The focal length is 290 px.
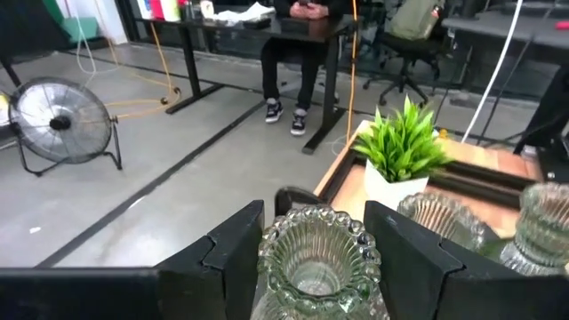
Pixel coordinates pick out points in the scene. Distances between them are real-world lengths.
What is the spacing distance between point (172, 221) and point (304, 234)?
1574 millimetres

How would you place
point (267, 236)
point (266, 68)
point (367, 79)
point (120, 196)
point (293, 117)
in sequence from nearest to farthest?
point (267, 236) → point (120, 196) → point (266, 68) → point (293, 117) → point (367, 79)

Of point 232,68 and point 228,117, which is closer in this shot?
point 228,117

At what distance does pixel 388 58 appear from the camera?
3247 millimetres

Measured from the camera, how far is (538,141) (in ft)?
2.403

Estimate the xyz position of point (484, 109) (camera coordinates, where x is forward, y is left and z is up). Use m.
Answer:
(2.493, -1.723, 0.465)

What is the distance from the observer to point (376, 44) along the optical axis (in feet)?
10.525

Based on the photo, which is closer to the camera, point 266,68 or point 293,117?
point 266,68

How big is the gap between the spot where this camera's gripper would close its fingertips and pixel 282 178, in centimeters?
170.3

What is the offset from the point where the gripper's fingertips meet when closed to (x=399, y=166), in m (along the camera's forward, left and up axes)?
(0.266, -0.137, 0.014)

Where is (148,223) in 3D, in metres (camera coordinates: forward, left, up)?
(1.509, 0.729, -0.320)

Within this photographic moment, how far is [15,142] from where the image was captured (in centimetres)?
212.6

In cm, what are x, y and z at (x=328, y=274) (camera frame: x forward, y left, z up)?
(9.4, -1.4, -3.6)

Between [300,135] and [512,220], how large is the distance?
1.818 meters

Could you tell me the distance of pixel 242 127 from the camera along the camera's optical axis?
2306mm

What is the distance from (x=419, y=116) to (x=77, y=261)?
1.571 m

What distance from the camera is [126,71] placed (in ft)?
10.984

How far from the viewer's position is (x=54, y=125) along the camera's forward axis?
1.678 meters

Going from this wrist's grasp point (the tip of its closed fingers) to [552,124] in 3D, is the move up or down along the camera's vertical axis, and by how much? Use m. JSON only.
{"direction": "up", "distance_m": 0.116}

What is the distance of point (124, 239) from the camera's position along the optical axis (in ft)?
4.673

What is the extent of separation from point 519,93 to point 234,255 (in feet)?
11.897

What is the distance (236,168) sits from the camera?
6.168 ft

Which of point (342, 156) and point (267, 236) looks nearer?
point (267, 236)

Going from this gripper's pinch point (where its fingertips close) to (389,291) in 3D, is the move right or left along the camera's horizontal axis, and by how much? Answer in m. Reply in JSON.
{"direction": "right", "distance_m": 0.020}

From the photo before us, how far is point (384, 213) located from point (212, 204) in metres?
1.609

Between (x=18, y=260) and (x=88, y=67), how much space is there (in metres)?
2.900

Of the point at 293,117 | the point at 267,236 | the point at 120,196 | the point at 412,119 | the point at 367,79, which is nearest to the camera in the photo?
the point at 267,236
